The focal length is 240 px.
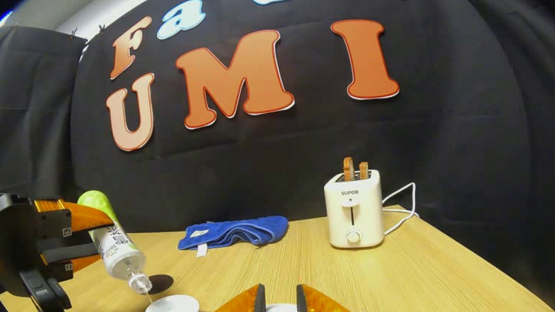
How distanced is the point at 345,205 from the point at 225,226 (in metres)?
0.443

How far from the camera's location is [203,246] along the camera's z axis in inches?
23.72

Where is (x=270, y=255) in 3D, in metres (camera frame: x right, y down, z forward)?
(-0.016, 0.263, 0.493)

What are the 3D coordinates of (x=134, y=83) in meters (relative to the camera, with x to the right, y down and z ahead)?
(-0.587, -0.365, 0.789)

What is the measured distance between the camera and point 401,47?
1.748 feet

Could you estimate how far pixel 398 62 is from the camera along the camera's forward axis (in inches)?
21.45

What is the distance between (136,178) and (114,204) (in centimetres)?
22.6

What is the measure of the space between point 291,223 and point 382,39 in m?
0.709

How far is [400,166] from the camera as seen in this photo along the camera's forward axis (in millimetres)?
605

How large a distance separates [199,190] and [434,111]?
792 millimetres

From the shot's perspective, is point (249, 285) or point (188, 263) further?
point (188, 263)

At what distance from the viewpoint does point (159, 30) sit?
761mm

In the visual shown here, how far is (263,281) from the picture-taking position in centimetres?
37.2

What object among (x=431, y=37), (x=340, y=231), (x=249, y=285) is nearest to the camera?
(x=249, y=285)

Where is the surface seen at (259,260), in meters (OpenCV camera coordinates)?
(-0.043, 0.268, 0.474)

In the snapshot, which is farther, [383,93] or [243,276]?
[383,93]

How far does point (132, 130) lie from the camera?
31.33 inches

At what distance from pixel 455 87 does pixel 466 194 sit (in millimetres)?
360

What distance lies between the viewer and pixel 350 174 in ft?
1.714

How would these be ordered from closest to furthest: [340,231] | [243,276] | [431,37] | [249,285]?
1. [249,285]
2. [243,276]
3. [340,231]
4. [431,37]

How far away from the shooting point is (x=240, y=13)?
0.674 m

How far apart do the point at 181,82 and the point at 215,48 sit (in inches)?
6.97
